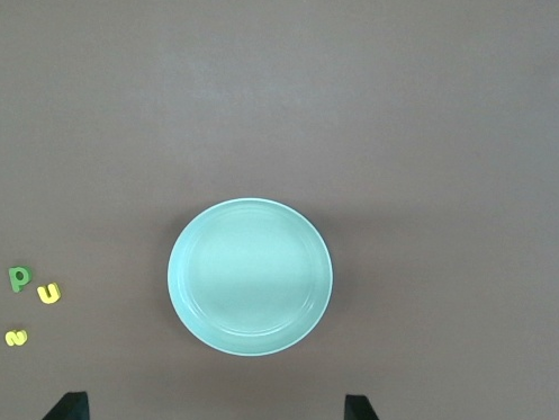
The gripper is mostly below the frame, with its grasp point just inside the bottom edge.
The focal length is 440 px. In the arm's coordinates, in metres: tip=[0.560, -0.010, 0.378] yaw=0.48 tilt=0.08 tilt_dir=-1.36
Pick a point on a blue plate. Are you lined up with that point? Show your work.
Blue plate: at (249, 268)
Where the gripper would land: (245, 236)
Offset right in the image ≈ 0.004 m
Offset up in the image ≈ -0.042 m
Image right, in the arm's axes = (cos(yaw), sin(yaw)) = (cos(0.48), sin(0.48)) = (0.887, 0.462)
Image up, in the arm's axes = (-sin(yaw), cos(yaw)) = (-0.462, 0.887)
Move = offset right × image right + offset up × image up = 0.004 × (0.887, 0.462) + (-0.042) × (-0.462, 0.887) = (0.023, -0.035) m
Goal = tip + move = (0.560, -0.010) + (0.023, -0.035) = (0.583, -0.045) m
Distance to move = √(0.023² + (-0.035)²) = 0.042 m
Lined up (within 0.02 m)? 0.042 ≥ 0.02, so no
